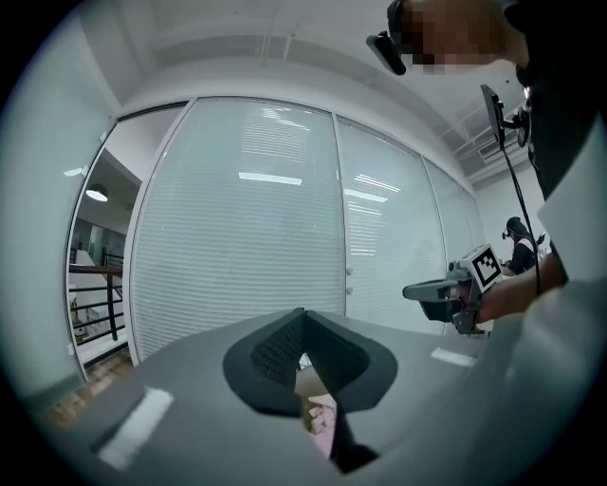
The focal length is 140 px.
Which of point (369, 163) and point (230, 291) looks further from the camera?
point (369, 163)

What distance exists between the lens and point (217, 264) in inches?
23.58

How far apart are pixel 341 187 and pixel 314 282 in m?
0.59

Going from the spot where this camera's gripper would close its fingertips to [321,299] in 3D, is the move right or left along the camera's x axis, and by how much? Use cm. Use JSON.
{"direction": "right", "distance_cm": 8.3}

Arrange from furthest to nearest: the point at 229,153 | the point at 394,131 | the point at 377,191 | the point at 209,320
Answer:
the point at 394,131
the point at 377,191
the point at 229,153
the point at 209,320

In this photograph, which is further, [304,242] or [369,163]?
[369,163]

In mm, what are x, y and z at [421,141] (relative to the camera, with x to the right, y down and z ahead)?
(1561, -1318, 1350)

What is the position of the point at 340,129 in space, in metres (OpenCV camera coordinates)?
(0.303, -0.917, 0.984)

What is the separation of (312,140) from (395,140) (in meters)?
1.00

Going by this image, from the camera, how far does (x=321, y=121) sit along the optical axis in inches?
37.00

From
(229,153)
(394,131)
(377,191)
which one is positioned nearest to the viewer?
(229,153)

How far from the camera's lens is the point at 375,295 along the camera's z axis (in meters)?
0.77

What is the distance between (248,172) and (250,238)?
37.5cm

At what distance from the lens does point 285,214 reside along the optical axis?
0.73m

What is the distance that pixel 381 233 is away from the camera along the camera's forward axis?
86.4 cm

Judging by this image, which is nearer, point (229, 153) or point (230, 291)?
point (230, 291)

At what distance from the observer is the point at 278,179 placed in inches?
29.62

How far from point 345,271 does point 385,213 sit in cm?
52.0

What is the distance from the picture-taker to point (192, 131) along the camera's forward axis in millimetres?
658

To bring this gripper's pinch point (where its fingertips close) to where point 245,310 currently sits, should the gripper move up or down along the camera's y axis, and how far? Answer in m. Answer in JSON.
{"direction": "down", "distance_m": 0.270}

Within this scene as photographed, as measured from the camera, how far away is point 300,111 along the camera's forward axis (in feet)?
2.99

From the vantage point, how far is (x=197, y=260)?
57.5 centimetres

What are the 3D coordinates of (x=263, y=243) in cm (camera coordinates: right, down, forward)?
(-19.7, 1.3, 67.3)

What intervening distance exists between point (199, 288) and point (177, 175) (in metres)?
0.63

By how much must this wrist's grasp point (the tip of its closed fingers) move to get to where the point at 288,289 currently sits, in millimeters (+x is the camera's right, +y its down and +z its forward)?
(-81, 178, 554)

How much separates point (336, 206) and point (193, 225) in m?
0.77

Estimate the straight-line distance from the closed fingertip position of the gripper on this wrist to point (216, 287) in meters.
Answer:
0.64
